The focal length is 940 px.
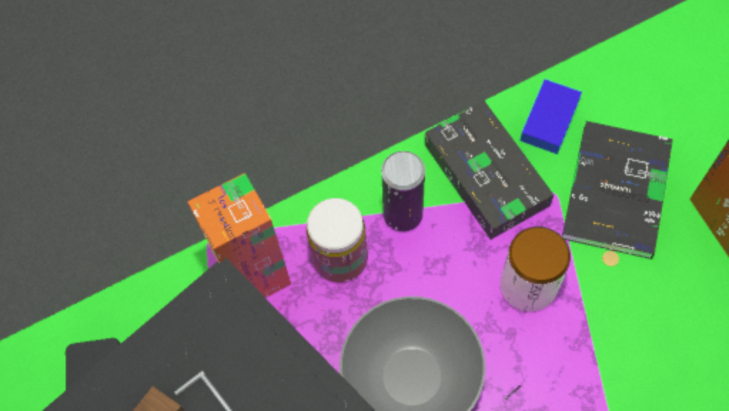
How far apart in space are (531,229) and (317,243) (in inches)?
10.07

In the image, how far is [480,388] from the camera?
109.0 centimetres

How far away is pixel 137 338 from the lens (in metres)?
0.91

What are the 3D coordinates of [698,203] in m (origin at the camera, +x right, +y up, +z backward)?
(0.440, 0.003, -1.228)

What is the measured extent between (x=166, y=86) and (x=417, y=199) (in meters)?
1.19

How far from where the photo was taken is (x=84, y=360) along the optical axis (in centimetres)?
117.6

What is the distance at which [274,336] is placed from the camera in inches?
35.75

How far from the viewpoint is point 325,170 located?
208.8 cm

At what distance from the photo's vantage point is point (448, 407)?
112.2 centimetres

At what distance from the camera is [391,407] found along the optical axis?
1.14 m

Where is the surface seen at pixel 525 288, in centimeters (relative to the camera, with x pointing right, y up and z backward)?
(19.3, -10.0, -111.6)

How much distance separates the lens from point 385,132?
212.4 cm

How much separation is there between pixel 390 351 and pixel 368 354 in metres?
0.03

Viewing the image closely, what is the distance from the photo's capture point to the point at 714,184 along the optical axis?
117.1 cm

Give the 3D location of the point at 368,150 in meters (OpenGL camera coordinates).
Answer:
(0.010, 0.122, -2.105)
